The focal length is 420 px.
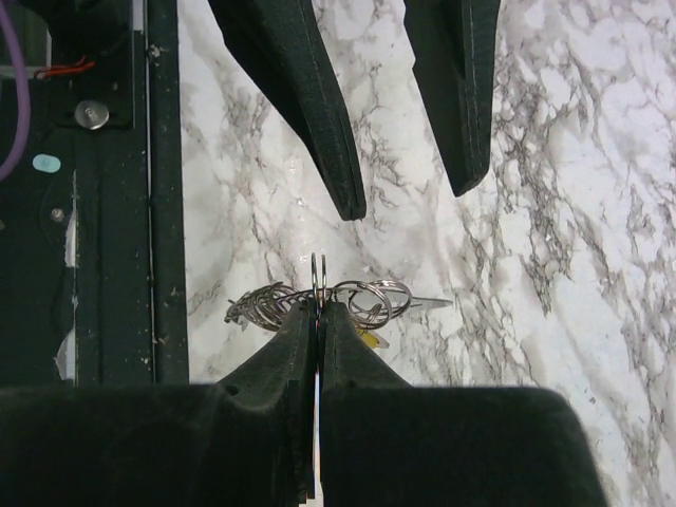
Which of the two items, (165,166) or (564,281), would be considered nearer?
(165,166)

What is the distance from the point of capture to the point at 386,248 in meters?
0.433

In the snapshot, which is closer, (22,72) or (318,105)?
(318,105)

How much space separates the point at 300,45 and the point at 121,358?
0.356 meters

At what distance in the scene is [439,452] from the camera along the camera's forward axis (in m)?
0.029

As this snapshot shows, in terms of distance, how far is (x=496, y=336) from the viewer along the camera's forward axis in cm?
44.1

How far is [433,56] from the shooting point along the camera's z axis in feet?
0.393

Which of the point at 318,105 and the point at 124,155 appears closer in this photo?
the point at 318,105

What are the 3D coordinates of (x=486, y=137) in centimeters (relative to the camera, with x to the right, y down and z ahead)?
(4.0, -3.3, 11.3)

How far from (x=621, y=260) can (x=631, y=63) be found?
281mm

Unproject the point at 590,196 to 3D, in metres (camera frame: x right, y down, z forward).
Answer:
(0.305, -0.073, 0.501)

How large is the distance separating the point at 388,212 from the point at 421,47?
0.315 m

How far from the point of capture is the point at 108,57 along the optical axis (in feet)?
1.325

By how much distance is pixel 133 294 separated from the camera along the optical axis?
37.7 centimetres

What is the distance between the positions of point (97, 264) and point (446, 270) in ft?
1.120

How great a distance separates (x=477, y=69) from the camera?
104 millimetres

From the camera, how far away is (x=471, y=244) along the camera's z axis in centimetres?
45.5
